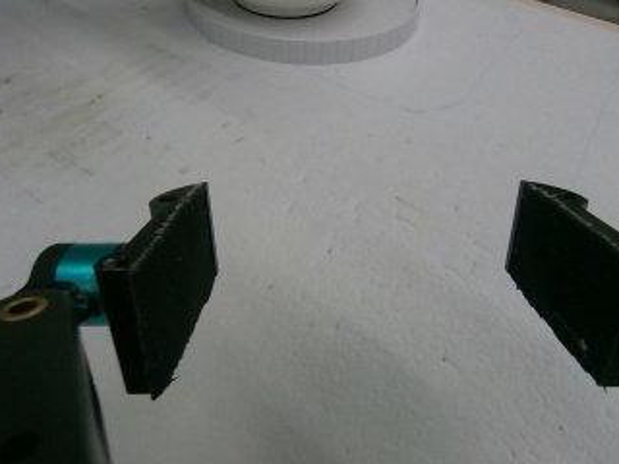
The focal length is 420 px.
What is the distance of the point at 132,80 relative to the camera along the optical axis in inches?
9.51

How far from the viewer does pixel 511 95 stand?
0.802 ft

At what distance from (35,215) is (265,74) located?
14.3 centimetres

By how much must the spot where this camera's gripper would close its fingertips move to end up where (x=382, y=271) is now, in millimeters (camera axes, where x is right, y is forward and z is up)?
(14, 50, -9)

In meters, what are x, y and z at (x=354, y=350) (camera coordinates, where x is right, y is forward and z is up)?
(0.015, 0.141, -0.040)

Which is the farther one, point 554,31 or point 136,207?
point 554,31

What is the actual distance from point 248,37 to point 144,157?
0.357 feet

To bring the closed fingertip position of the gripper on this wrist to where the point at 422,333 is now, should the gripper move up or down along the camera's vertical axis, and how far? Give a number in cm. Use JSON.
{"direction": "down", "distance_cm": 2.9}

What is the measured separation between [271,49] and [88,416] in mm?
245

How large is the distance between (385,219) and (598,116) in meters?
0.157

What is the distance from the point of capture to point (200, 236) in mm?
103

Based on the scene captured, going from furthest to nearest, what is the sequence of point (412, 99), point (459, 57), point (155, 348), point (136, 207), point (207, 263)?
1. point (459, 57)
2. point (412, 99)
3. point (136, 207)
4. point (207, 263)
5. point (155, 348)

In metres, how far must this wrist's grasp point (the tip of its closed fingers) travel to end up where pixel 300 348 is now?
0.047

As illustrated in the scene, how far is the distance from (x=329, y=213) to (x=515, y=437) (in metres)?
0.105

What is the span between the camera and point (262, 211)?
18.1 cm

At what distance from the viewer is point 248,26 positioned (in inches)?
10.29

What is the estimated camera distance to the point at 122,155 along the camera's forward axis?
200mm

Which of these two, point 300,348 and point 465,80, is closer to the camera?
point 300,348

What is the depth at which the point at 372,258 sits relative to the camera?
16.6 cm

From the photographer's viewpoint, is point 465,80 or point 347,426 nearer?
point 347,426

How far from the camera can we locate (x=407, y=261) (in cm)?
16.5

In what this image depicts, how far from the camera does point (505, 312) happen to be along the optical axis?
0.495 feet

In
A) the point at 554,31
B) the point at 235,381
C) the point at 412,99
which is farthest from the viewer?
the point at 554,31

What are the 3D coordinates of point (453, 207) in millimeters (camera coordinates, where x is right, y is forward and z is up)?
(64, 184, 11)

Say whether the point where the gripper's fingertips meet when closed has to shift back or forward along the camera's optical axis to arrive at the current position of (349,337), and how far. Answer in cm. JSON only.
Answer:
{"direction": "forward", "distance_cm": 3.2}

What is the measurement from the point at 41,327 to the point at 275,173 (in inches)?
5.55

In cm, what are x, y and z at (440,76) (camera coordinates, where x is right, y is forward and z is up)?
(8.1, 25.6, 9.6)
